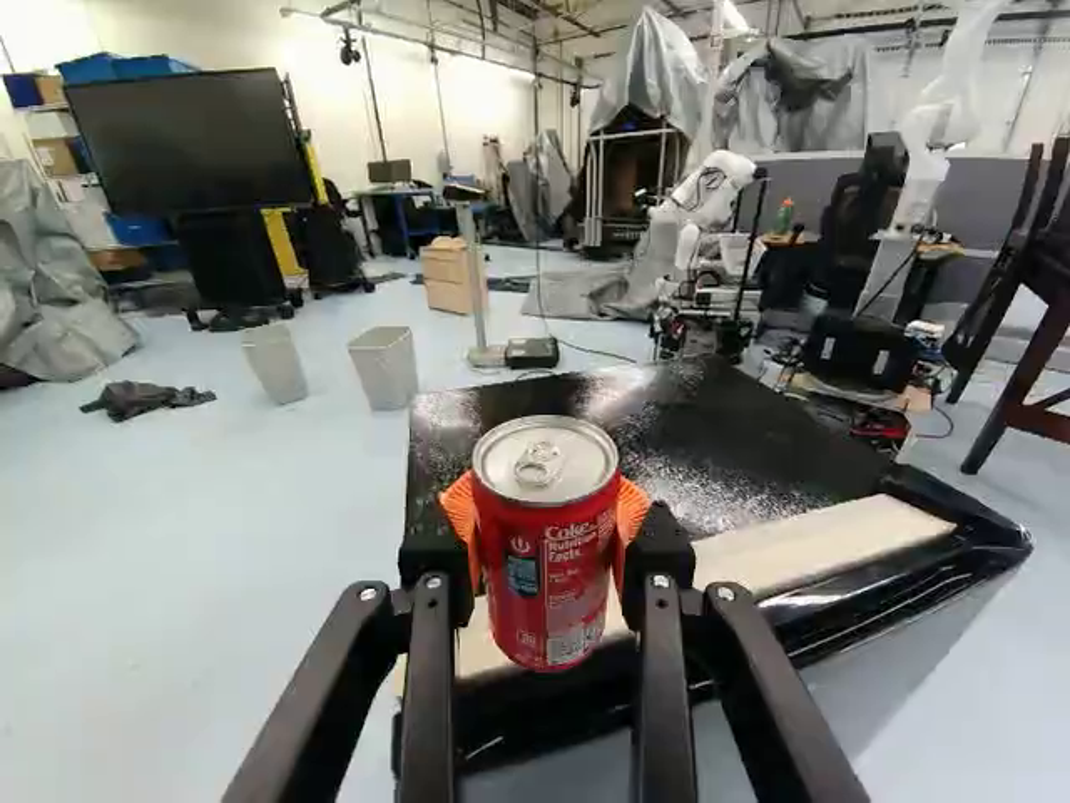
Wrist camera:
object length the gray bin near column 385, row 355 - 43.2 centimeters
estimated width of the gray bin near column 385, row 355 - 28.4 centimeters
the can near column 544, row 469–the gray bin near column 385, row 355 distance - 202.2 centimeters
